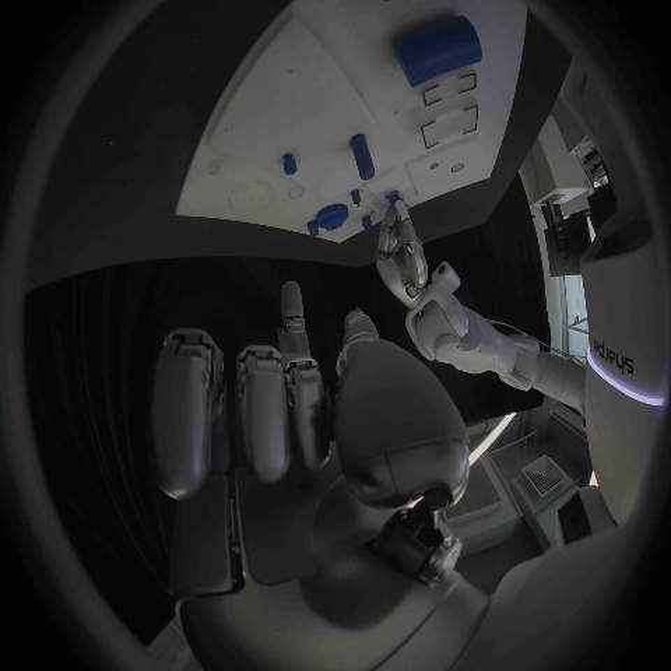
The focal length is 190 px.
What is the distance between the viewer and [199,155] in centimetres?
12.0

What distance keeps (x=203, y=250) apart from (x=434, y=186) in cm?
44.0

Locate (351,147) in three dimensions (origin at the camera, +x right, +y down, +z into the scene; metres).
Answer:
(0.021, -0.153, 0.155)

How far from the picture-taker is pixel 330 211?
0.295 m

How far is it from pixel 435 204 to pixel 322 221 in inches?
11.17

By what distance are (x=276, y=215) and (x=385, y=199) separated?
7.50 inches

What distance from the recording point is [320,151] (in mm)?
159

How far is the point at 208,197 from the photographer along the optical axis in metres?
0.177

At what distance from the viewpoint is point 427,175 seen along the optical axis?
0.239m

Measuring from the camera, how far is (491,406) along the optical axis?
0.980 metres

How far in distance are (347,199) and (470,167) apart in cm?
22.1

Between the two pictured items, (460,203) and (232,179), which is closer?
(232,179)

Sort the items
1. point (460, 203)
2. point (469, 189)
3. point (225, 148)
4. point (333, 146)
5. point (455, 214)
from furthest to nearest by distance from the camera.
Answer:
point (455, 214) > point (460, 203) > point (469, 189) > point (333, 146) > point (225, 148)

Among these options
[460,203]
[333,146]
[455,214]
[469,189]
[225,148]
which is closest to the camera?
[225,148]

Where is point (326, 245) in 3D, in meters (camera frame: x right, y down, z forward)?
(-0.011, -0.193, 0.486)

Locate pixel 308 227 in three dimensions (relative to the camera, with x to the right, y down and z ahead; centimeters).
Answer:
(-4.2, -16.2, 33.1)

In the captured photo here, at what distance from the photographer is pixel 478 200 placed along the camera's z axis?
35.1cm

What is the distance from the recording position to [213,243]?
285mm

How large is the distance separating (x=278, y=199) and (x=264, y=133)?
0.120 metres

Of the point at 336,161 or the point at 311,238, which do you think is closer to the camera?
the point at 336,161

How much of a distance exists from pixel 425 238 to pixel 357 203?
0.474 metres

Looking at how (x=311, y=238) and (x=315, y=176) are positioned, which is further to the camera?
(x=311, y=238)

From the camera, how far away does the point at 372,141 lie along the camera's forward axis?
15.7 cm
